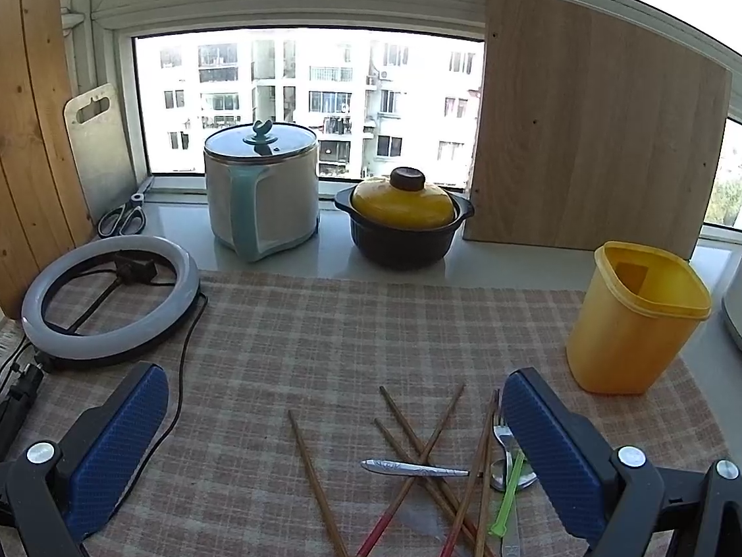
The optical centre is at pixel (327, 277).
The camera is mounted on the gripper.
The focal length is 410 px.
1. Give three numbers, x, y, z, in m: the position of the yellow lid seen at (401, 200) relative to the camera, with axes x right, y down, z forward.
(0.093, -0.068, 0.532)
2. What is the position of the teal handle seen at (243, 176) in m, measured from the camera along the axes x right, y down, z forward?
(-0.107, -0.093, 0.487)
